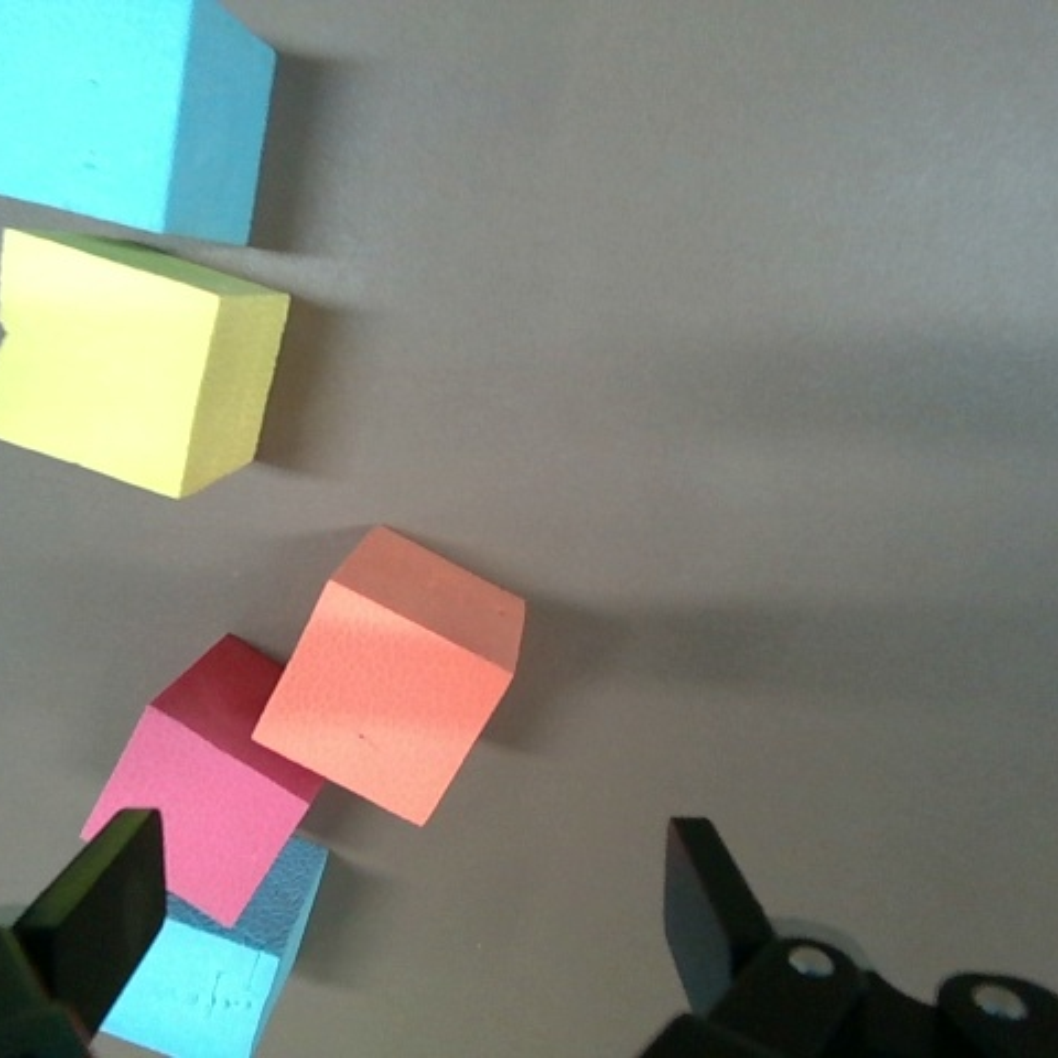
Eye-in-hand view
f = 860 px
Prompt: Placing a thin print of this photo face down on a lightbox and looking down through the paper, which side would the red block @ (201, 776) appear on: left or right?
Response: right

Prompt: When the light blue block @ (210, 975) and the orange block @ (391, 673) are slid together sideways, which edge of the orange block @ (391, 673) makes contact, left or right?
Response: left

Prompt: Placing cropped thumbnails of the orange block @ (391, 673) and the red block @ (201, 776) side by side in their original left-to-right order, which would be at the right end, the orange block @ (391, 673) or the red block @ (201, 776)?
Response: the orange block

